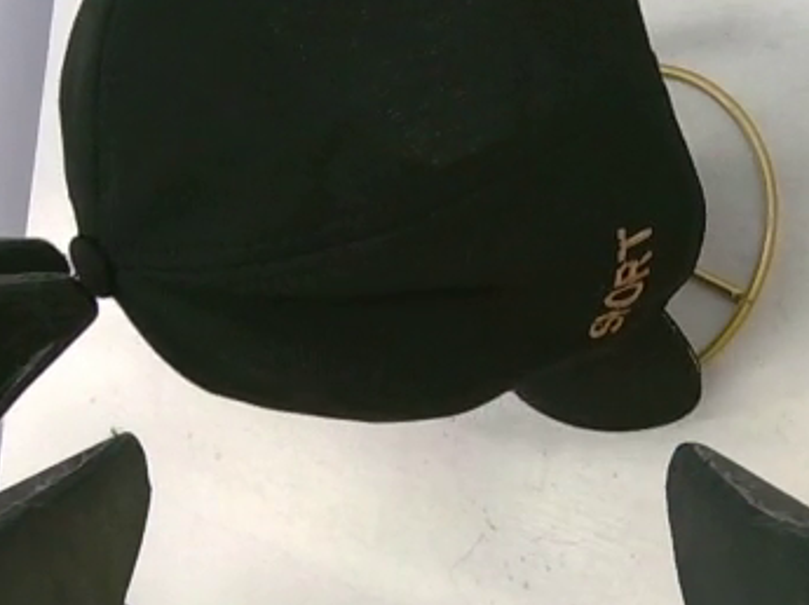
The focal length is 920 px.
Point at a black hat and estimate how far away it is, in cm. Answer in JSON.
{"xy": [383, 181], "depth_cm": 20.6}
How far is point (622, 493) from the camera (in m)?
0.401
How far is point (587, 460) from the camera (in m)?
0.414
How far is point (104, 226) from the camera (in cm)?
21.7
